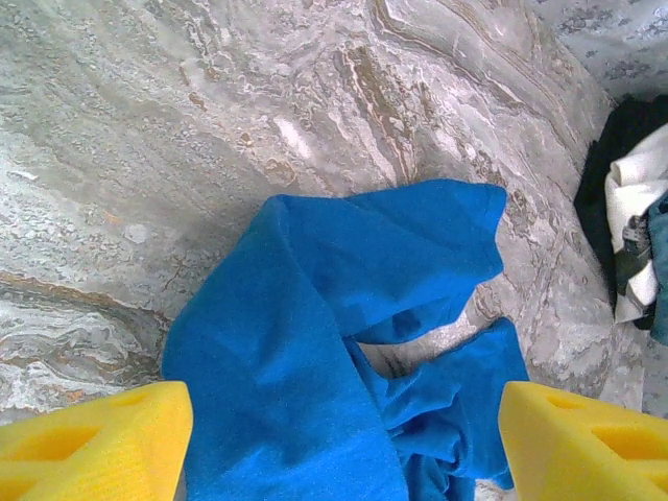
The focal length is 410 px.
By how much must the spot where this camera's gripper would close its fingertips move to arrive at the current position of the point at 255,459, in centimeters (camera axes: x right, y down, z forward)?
(-3.4, 4.5, 6.3)

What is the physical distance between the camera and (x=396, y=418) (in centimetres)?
28.3

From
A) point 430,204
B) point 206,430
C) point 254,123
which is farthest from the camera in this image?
point 430,204

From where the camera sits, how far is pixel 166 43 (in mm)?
222

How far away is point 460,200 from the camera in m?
0.331

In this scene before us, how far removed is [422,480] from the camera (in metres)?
0.311

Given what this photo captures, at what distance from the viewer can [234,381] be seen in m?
0.166

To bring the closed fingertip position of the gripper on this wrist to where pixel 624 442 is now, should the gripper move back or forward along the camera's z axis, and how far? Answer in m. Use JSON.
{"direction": "back", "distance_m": 0.023}

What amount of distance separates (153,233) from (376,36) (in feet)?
0.723

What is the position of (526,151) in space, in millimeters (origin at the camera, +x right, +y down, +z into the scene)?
(200, -106, 434)

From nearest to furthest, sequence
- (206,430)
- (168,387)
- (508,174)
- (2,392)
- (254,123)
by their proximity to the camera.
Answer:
(168,387) < (206,430) < (2,392) < (254,123) < (508,174)

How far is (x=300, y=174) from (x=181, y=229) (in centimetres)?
8.5

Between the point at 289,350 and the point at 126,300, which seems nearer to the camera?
the point at 289,350

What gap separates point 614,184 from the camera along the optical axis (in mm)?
464

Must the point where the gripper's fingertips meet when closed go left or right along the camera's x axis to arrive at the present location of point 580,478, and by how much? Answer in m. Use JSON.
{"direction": "right", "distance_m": 0.037}

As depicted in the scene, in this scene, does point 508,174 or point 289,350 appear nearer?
point 289,350

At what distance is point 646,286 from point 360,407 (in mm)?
496

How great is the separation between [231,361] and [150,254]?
87 millimetres

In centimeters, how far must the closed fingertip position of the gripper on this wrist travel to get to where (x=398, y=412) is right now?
21.1

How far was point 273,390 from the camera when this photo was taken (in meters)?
0.169

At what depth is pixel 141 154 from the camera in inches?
8.46

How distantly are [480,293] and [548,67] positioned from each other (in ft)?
0.920

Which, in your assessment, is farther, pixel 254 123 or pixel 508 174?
pixel 508 174

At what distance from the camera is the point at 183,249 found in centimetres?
22.8

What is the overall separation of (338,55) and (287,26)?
0.137ft

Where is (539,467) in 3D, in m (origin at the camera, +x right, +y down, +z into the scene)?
(0.038, 0.041, 0.076)

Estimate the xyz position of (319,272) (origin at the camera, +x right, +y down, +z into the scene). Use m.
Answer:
(-0.011, 0.013, 0.238)
